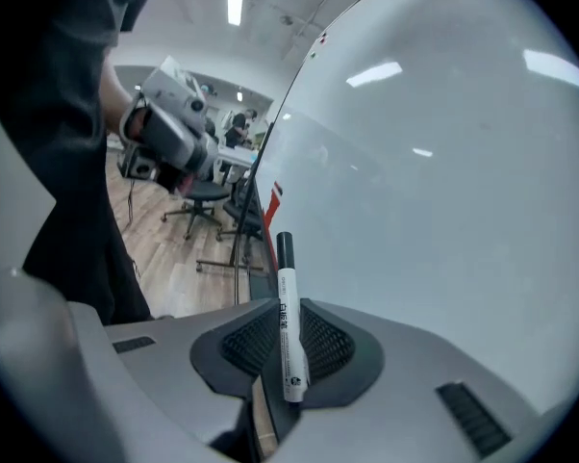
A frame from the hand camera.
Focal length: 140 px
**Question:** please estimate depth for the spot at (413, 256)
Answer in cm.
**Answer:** The spot at (413, 256) sits about 7.9 centimetres away.

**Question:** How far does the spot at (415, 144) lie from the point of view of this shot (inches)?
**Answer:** The camera is 3.2 inches from the spot at (415, 144).

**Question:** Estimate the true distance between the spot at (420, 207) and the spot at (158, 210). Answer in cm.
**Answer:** About 208.9 centimetres apart.

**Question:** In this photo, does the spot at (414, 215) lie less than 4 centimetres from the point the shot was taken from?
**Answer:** nope

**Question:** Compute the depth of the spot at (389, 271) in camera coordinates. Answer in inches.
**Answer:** 3.7 inches.

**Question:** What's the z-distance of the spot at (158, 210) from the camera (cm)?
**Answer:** Depth: 136.7 centimetres.

